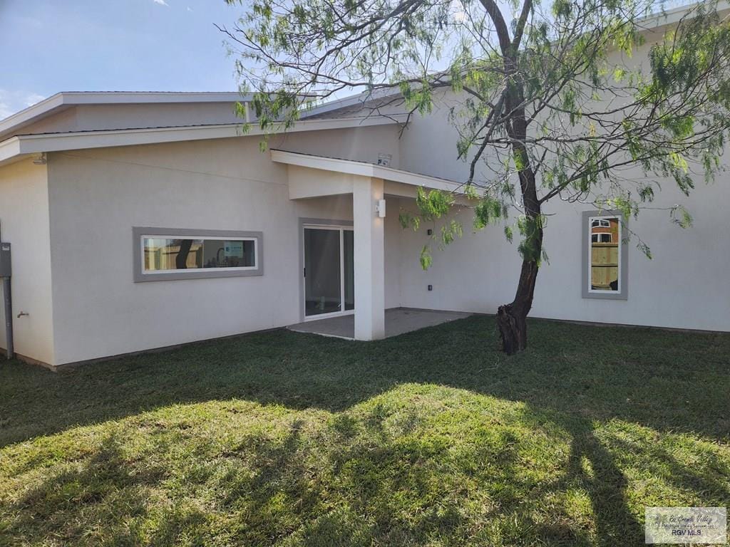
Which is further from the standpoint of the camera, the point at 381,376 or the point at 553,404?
the point at 381,376

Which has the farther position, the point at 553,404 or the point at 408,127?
the point at 408,127

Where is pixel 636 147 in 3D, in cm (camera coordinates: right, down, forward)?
(256, -119, 429)

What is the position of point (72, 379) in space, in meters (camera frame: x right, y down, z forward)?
(-3.87, 1.40, 6.01)

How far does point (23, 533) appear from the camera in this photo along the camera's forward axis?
280 centimetres

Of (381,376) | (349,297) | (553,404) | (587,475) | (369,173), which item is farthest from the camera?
(349,297)

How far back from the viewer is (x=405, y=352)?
7301 mm

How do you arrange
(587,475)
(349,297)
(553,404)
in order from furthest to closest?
(349,297) > (553,404) > (587,475)

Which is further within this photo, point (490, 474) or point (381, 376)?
point (381, 376)

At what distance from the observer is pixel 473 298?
1096 cm

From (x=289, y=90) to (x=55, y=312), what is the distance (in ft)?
14.7

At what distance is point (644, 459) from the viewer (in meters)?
3.56

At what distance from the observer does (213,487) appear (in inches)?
129

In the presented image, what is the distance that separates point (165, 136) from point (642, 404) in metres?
7.30

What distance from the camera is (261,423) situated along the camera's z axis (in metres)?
4.43

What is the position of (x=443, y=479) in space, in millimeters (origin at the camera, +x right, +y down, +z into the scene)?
(574, 1518, 3342)

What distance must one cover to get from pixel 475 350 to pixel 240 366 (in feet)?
12.0

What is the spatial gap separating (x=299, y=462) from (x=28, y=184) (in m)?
5.99

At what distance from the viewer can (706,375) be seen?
573cm

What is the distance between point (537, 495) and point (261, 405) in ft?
9.74

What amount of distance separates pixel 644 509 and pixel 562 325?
6518 mm

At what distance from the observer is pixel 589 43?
15.7 feet

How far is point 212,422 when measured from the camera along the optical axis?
4.47m
